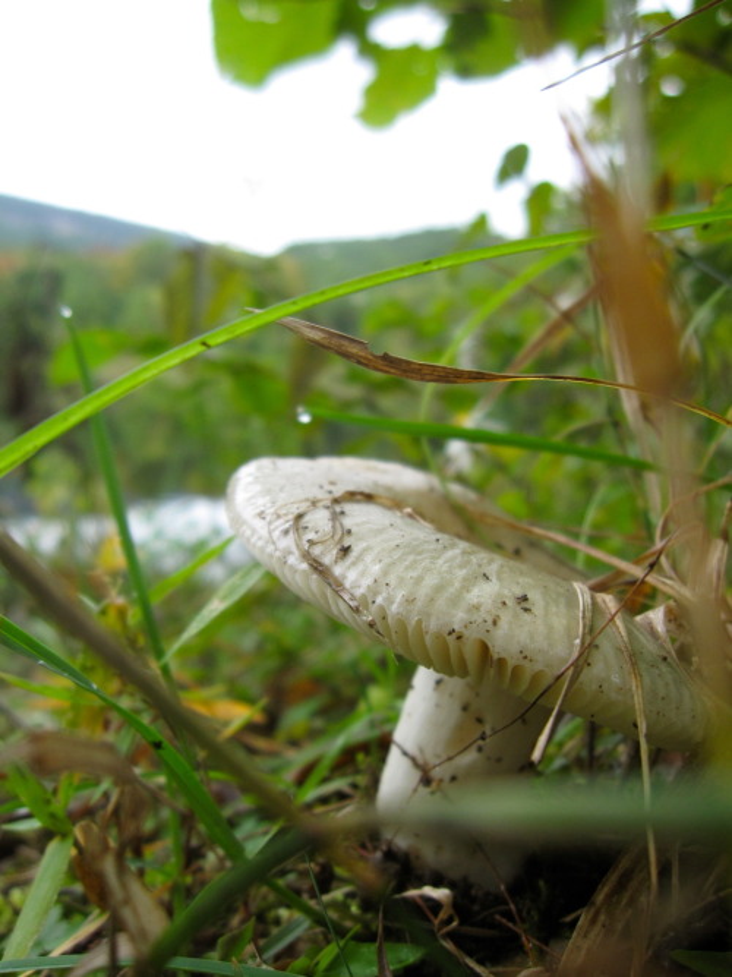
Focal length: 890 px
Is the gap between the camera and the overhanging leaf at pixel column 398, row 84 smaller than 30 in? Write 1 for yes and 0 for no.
1

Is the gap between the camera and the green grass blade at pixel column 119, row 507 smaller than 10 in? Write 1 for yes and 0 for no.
1

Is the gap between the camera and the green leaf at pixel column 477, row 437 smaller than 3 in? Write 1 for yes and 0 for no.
0

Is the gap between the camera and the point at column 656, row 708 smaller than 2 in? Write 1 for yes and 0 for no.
0

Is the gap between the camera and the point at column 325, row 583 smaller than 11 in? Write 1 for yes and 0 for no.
1

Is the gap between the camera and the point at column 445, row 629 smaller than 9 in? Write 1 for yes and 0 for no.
1

